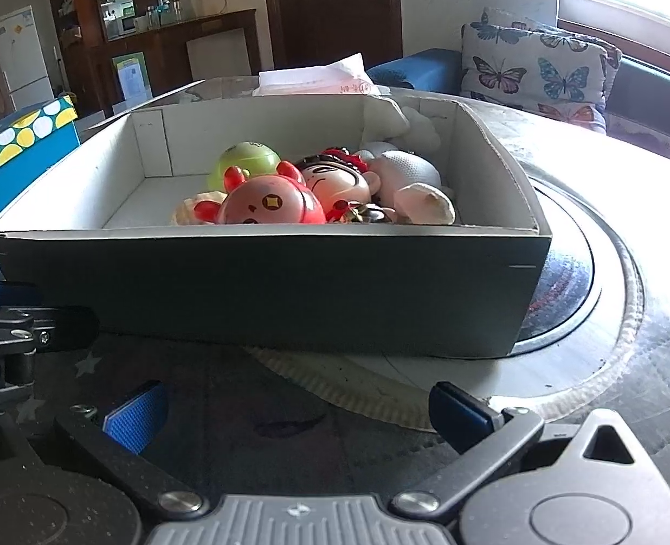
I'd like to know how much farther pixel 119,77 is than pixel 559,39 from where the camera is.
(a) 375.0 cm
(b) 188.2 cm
b
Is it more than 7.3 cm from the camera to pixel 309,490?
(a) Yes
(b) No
a
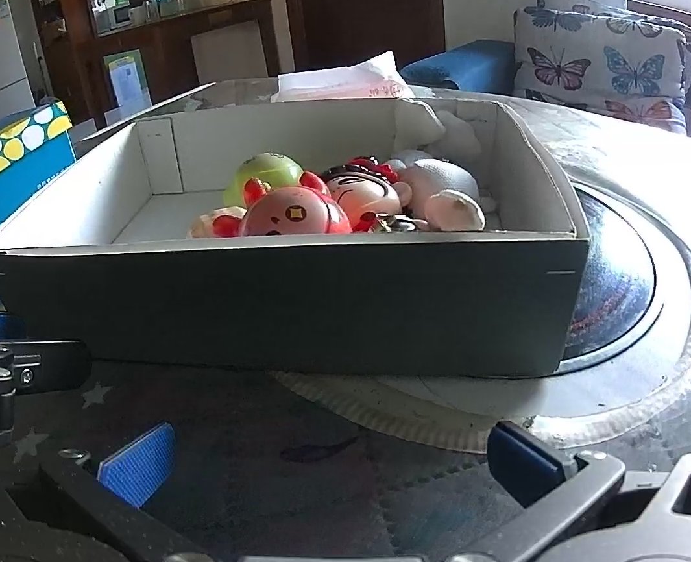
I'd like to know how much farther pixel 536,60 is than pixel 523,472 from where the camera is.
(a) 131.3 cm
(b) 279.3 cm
a
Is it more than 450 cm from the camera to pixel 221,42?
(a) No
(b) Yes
a
